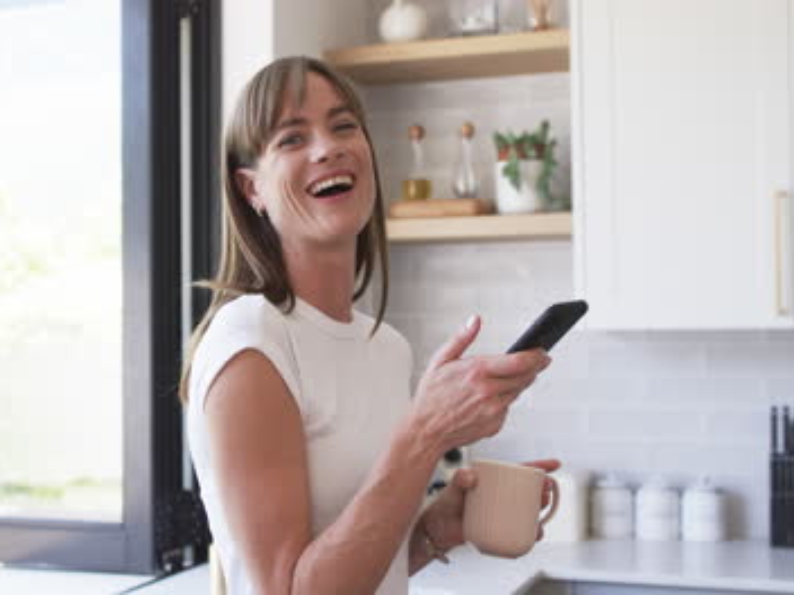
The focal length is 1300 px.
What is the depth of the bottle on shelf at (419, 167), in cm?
368.6
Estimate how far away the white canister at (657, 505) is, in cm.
346.3
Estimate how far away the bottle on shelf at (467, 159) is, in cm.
364.6
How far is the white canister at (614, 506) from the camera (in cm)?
351.6
